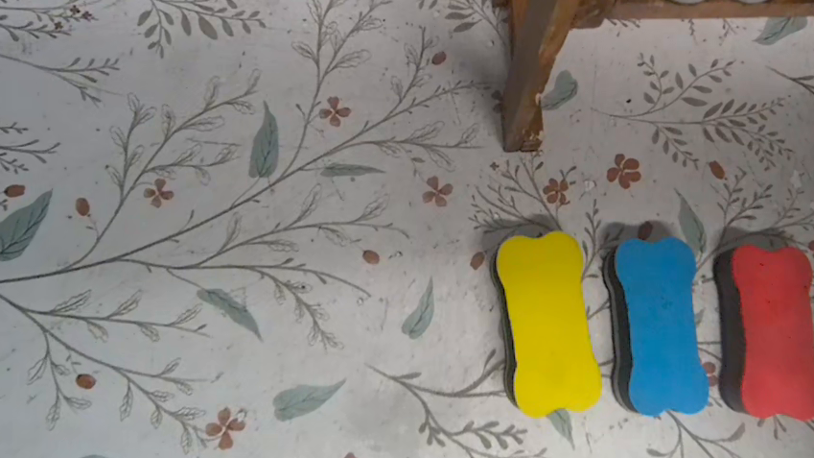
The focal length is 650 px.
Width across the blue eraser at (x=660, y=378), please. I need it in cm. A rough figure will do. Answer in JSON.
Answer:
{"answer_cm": 4}
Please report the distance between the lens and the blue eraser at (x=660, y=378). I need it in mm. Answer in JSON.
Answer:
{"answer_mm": 278}
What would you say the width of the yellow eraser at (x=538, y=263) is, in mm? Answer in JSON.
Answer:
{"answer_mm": 34}
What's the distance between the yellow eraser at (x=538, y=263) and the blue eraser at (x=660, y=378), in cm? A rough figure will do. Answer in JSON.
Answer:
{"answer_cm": 7}
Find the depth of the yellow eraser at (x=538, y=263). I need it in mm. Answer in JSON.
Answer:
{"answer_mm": 284}
